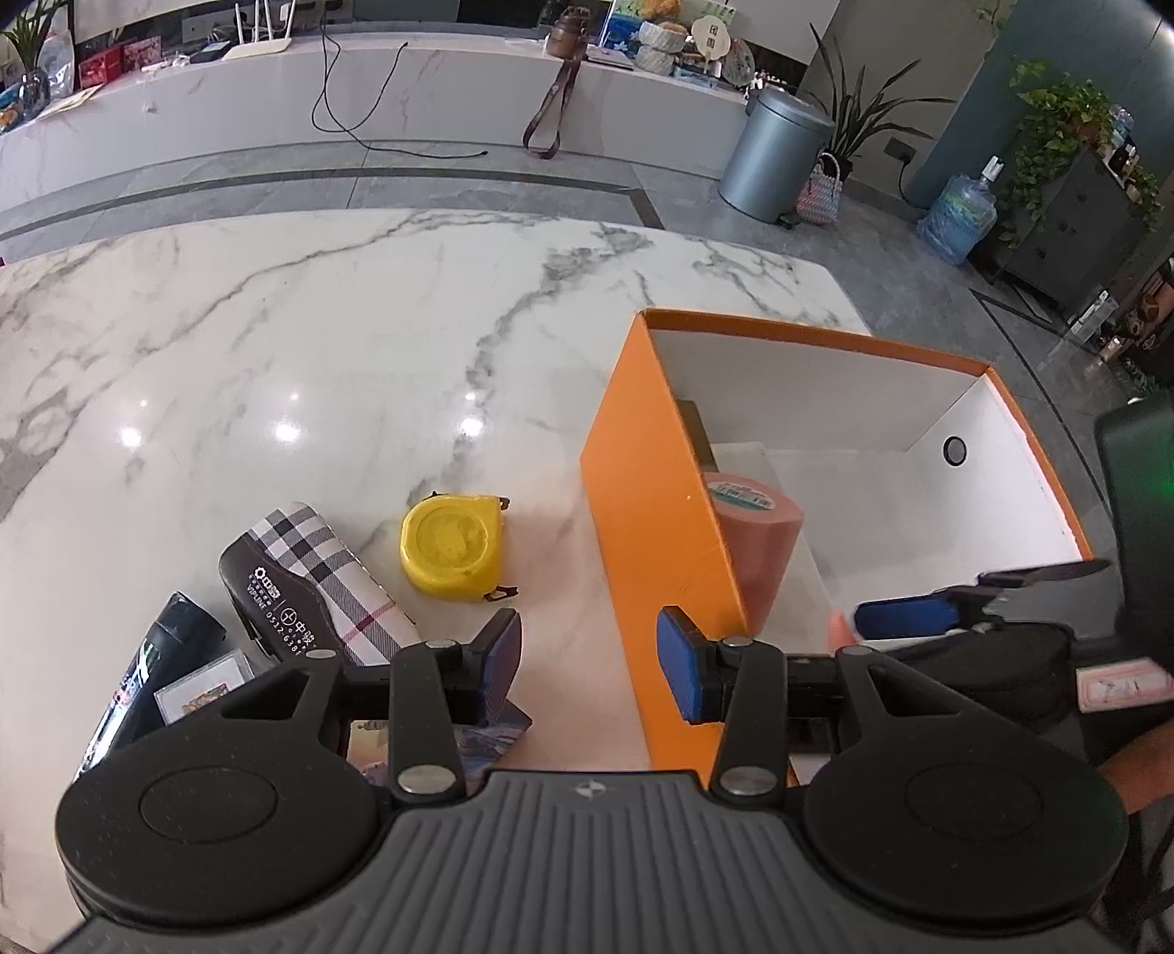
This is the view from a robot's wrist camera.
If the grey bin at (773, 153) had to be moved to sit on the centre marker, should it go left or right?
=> left
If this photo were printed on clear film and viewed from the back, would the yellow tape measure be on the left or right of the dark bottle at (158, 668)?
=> left
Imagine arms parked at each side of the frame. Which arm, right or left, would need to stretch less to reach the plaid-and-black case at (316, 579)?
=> left
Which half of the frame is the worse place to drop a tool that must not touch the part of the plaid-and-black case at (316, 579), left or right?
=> left
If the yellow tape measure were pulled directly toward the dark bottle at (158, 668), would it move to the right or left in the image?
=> left
